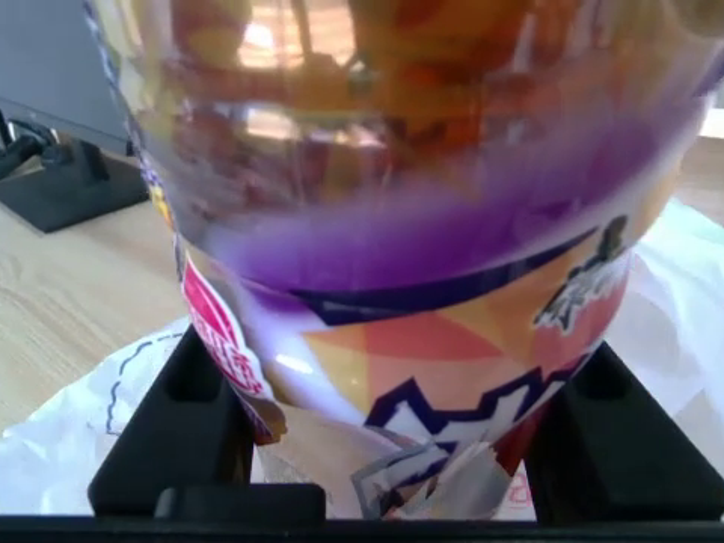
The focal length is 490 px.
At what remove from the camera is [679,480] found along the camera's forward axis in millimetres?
68

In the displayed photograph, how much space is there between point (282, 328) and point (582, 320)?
0.040 m

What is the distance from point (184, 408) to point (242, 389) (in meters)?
0.011

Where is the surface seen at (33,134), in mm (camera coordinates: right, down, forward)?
(-502, -209, 730)

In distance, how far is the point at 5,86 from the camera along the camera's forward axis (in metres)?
0.640

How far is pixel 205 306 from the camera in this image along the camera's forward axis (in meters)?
0.067

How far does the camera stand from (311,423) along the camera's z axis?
0.072 meters

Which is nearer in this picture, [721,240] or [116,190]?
[721,240]

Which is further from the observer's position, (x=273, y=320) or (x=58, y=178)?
(x=58, y=178)

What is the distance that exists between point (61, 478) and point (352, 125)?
0.165 m

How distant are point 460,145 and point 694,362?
23.3cm

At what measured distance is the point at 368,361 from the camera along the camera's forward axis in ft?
0.200

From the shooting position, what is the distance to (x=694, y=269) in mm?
204

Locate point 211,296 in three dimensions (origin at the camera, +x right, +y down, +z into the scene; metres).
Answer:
(-0.020, 0.003, 0.065)

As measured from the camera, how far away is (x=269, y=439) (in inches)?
3.26

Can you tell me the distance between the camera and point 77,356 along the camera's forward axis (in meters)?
0.348

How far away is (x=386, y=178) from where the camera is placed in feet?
0.157

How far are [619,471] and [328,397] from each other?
0.042 metres

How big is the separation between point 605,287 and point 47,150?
2.782 feet

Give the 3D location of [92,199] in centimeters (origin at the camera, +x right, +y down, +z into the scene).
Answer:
(-31.8, -8.4, 56.8)

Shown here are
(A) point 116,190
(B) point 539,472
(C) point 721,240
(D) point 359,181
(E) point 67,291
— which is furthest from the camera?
(A) point 116,190

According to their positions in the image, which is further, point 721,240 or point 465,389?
point 721,240

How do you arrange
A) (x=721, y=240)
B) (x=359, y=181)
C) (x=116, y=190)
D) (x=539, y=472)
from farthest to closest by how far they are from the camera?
1. (x=116, y=190)
2. (x=721, y=240)
3. (x=539, y=472)
4. (x=359, y=181)
